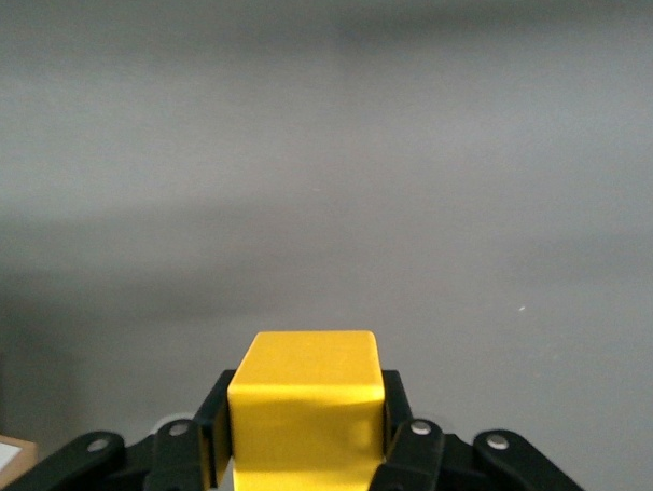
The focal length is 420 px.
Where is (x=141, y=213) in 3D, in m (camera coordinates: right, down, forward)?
(-0.212, -0.037, 0.478)

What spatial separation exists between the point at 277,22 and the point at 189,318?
352 mm

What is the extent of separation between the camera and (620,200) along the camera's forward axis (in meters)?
0.458

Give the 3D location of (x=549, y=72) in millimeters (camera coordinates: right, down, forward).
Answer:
(227, -176, 421)

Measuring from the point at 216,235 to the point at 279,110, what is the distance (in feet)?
0.520

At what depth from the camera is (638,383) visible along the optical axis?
1.739ft

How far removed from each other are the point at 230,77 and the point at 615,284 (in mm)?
499

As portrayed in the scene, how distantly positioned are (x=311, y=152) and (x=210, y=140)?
0.110 m

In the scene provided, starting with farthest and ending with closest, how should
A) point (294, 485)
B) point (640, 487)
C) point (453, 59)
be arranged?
point (640, 487) → point (453, 59) → point (294, 485)

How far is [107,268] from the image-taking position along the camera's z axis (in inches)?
19.70

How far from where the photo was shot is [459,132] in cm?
44.1

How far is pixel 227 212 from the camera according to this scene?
47.5 cm

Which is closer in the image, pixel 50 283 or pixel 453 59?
pixel 453 59

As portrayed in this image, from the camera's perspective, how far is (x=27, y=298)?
51.6 cm

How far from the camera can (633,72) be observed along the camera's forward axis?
41.9 centimetres

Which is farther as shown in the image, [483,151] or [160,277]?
[160,277]

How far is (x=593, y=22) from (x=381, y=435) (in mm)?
462

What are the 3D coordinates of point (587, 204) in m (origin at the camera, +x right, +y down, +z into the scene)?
(0.292, -0.046, 0.461)

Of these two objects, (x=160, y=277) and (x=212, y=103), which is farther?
(x=160, y=277)

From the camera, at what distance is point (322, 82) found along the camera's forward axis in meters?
0.431

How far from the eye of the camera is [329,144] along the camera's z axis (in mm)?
449

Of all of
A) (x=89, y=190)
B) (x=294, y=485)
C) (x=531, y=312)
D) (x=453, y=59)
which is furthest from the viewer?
(x=531, y=312)

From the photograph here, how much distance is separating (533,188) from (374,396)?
1.336ft
